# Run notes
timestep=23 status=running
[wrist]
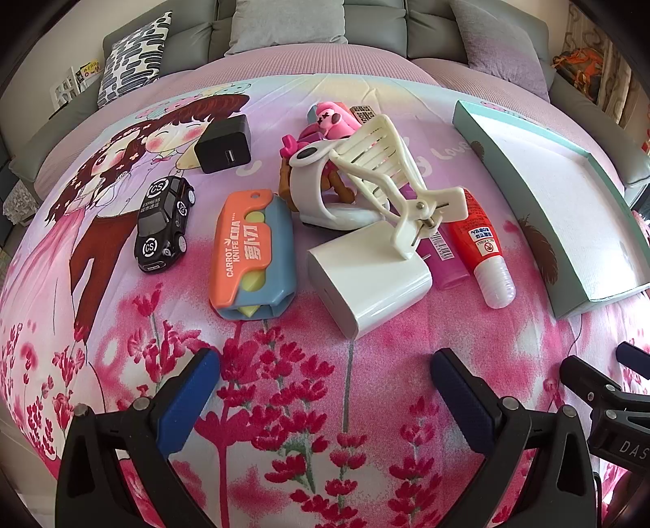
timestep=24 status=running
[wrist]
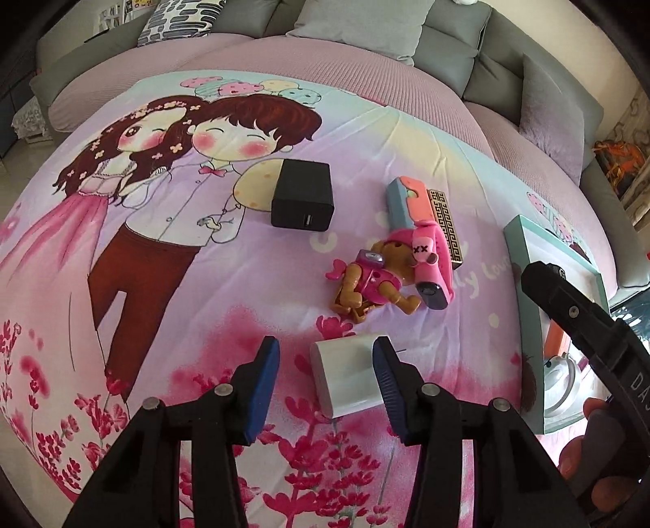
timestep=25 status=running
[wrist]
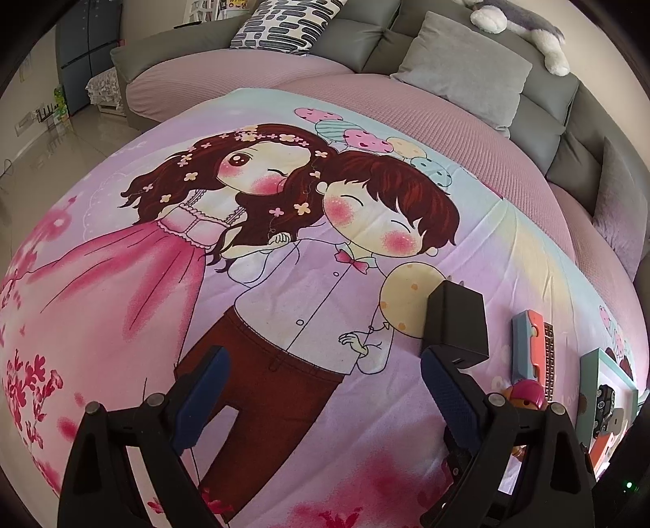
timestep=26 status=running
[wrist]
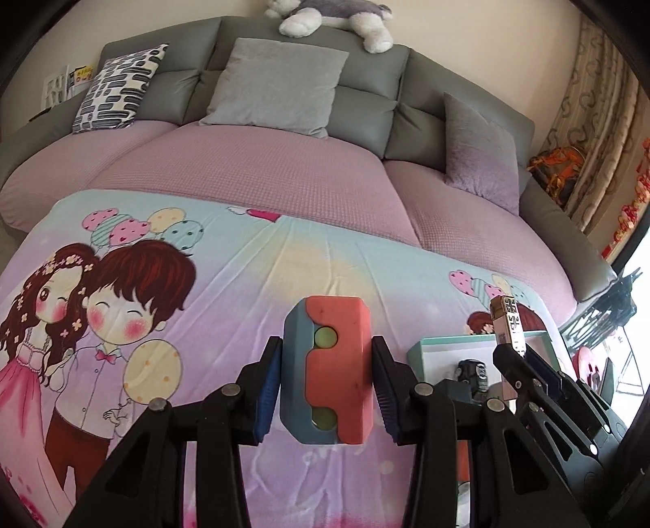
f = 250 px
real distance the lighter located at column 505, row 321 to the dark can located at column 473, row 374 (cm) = 10.4
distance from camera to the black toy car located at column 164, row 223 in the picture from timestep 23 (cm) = 12.1
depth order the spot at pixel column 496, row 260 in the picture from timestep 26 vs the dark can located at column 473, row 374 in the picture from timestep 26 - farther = spot at pixel column 496, row 260 in the picture from timestep 26
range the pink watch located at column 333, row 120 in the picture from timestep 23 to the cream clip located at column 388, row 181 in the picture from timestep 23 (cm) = 7.1
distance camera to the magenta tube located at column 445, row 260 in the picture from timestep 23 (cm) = 11.8
